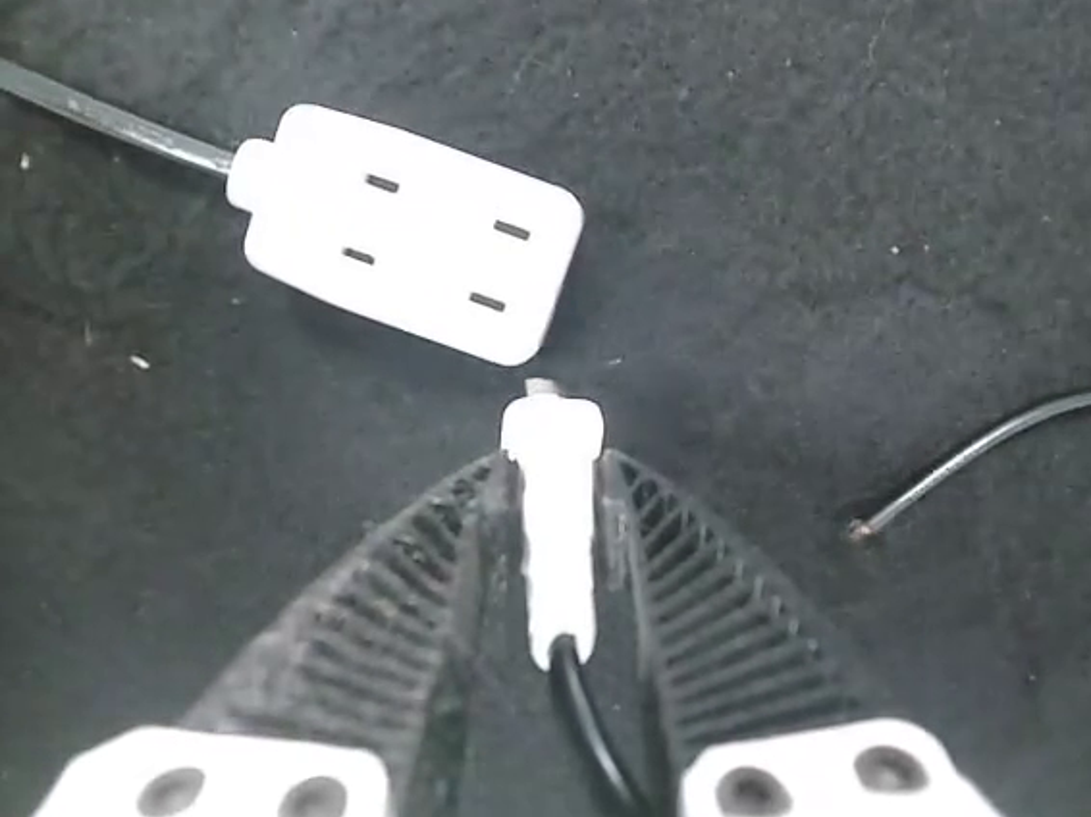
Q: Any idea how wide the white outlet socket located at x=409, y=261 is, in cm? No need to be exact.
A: 3 cm, roughly.
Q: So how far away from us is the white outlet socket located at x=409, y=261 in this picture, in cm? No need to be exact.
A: I'd say 14 cm.
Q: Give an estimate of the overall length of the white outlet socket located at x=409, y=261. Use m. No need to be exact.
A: It's 0.06 m long.
